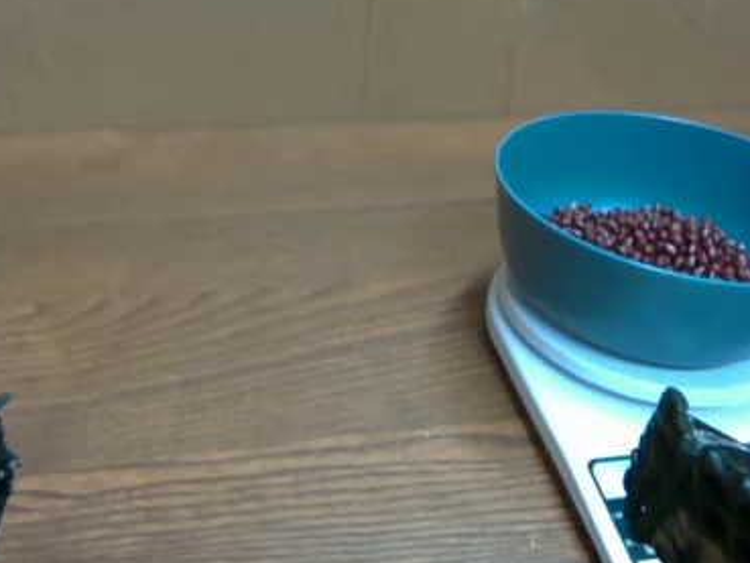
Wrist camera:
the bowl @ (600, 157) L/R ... right
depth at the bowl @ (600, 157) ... 392 mm
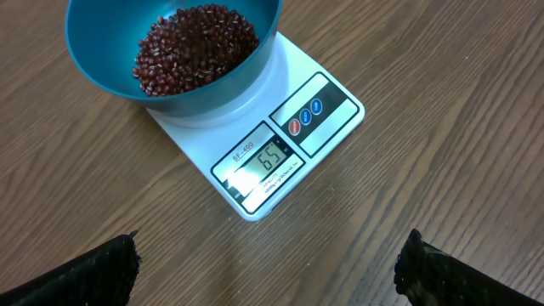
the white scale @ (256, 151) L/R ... left
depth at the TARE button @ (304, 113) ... 258 mm
